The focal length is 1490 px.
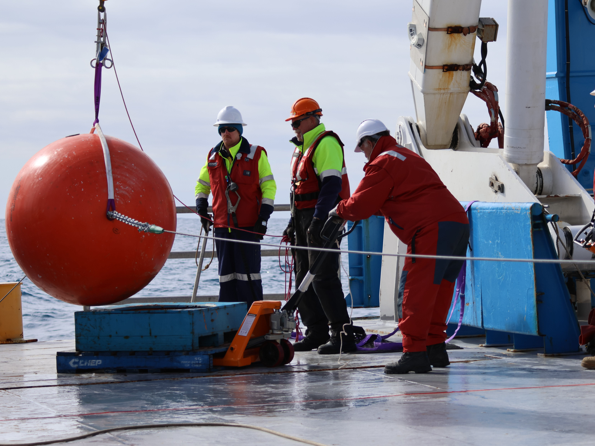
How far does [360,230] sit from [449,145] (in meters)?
3.54

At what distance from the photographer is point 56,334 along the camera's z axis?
2954 cm

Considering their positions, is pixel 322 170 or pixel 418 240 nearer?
pixel 418 240

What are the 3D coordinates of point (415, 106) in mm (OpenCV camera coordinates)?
(1227, -1209, 15424)

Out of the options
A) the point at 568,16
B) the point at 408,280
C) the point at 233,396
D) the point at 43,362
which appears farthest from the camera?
the point at 568,16

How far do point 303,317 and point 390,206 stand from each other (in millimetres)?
2908

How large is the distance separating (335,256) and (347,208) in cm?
215

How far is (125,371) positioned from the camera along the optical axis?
10.1 metres

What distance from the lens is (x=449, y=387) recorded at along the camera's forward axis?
841 centimetres

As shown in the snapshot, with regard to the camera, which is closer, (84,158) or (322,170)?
(84,158)

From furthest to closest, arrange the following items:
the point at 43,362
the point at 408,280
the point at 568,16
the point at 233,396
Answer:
the point at 568,16 > the point at 43,362 > the point at 408,280 > the point at 233,396

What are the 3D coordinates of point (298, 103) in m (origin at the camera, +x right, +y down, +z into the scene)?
(0.01, -0.99, 12.27)

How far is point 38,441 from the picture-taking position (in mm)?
5930

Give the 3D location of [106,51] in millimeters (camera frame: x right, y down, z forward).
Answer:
(-1391, -1250, 10841)

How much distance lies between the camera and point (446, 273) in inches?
392

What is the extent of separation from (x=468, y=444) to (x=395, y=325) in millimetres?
9217

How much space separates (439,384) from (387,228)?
6.65 metres

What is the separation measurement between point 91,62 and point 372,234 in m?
8.37

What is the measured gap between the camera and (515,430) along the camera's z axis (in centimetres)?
614

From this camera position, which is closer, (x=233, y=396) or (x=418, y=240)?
(x=233, y=396)

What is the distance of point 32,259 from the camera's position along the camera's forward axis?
965 cm

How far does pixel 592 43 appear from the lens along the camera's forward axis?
1765 centimetres

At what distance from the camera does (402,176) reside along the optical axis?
31.7ft
